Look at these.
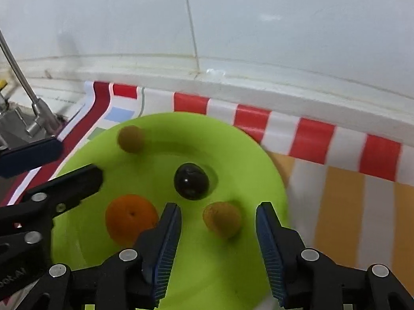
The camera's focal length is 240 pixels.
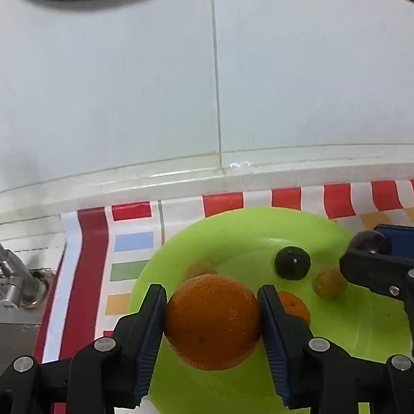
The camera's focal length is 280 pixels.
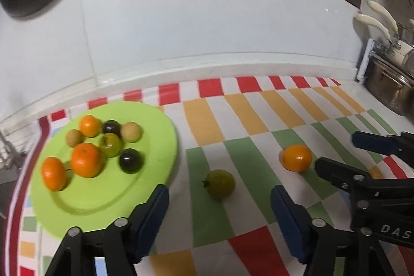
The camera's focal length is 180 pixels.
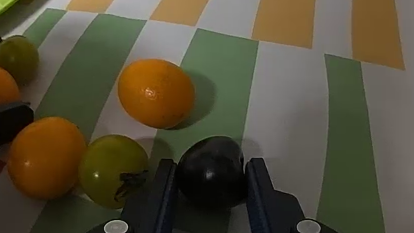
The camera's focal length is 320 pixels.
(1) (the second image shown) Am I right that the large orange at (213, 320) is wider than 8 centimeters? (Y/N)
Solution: N
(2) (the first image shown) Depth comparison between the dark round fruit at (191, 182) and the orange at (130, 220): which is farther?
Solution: the dark round fruit
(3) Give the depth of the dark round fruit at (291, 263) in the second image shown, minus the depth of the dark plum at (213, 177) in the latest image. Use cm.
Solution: 11.2 centimeters
